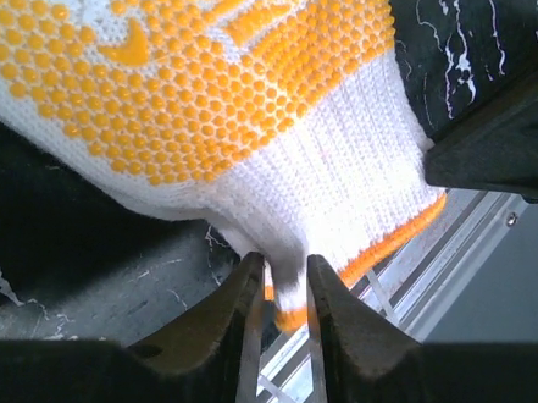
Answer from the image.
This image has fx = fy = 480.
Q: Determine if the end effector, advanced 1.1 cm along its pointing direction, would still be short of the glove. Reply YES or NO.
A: YES.
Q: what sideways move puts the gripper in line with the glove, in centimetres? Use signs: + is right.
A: -2.3
